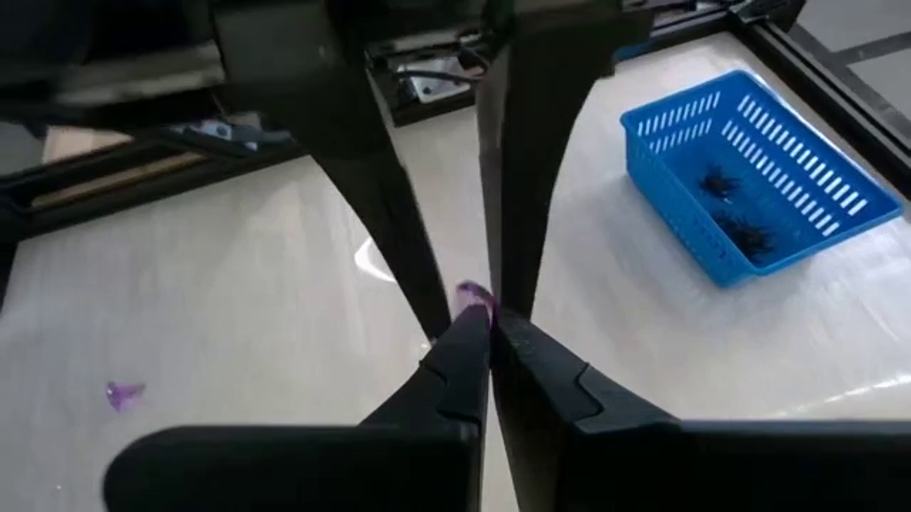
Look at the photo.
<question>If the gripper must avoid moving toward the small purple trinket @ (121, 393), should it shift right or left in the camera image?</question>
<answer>right</answer>
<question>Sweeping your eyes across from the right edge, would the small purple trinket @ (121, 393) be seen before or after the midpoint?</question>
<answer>after</answer>
